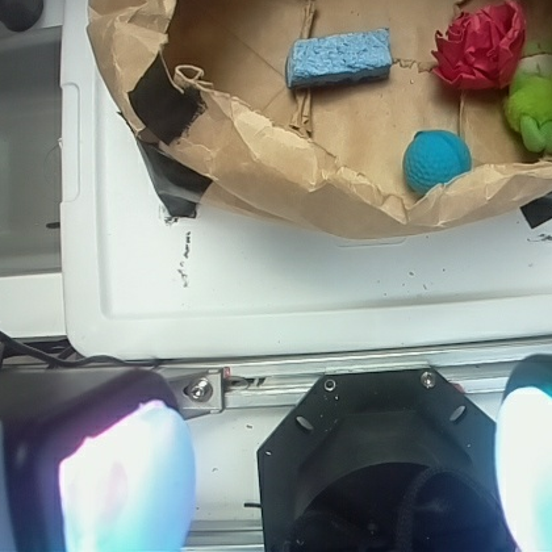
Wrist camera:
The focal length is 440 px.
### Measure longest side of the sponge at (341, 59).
About 0.067 m, I think.

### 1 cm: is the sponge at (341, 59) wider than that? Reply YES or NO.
YES

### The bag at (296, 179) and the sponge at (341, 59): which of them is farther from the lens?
I think the sponge.

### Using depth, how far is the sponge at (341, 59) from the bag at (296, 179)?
Estimated: 0.137 m.

